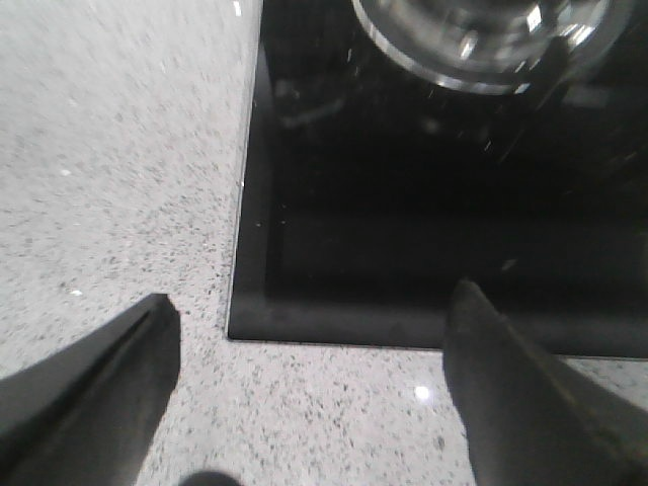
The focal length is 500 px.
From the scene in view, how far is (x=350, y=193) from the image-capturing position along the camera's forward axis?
0.28m

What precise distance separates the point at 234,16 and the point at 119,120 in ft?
0.34

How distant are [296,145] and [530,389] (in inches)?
8.99

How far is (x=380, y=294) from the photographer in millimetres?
262

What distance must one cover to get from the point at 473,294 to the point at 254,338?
167mm

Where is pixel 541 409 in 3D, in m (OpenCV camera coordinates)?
(0.034, 0.030, 0.080)

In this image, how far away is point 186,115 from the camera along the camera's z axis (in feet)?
1.00

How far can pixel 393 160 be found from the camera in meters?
0.29

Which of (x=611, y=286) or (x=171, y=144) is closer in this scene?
(x=611, y=286)

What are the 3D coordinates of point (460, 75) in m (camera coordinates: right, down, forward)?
(0.080, -0.086, 0.295)

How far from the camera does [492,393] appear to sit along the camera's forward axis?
9.6 cm

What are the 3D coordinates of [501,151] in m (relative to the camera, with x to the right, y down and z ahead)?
(0.102, -0.040, 0.288)

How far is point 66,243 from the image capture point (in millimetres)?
279

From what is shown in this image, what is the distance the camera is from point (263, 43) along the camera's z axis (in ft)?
1.05

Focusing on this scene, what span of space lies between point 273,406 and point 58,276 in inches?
5.41

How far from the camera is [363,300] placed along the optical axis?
26.2cm

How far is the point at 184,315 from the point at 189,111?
0.12 m

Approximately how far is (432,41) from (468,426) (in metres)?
0.25

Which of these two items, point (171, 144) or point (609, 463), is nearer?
point (609, 463)

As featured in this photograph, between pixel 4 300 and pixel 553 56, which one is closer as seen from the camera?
pixel 4 300

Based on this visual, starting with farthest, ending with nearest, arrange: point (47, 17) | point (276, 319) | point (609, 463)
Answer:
point (47, 17)
point (276, 319)
point (609, 463)

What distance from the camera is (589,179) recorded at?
0.922 feet

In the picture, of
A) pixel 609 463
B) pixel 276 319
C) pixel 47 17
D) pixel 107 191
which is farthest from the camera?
pixel 47 17
